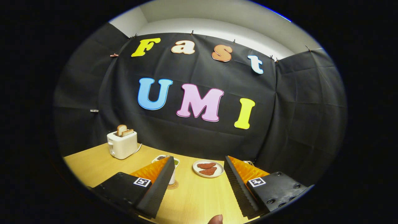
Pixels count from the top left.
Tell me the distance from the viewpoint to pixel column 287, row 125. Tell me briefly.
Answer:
The scene depth at pixel column 287, row 125 is 68.8 cm.
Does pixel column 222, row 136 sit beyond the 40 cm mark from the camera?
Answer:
Yes
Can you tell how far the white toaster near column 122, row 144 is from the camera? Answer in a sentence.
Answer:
From the look of it, the white toaster near column 122, row 144 is 43.1 cm from the camera.
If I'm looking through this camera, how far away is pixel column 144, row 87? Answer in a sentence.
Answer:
Pixel column 144, row 87 lies at roughly 76.1 cm from the camera.
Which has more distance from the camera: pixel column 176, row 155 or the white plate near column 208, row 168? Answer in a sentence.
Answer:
Between pixel column 176, row 155 and the white plate near column 208, row 168, the one that lies farther from the camera is pixel column 176, row 155.
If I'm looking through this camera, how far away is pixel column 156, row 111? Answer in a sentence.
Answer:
Measured from the camera, pixel column 156, row 111 is 77.9 cm away.
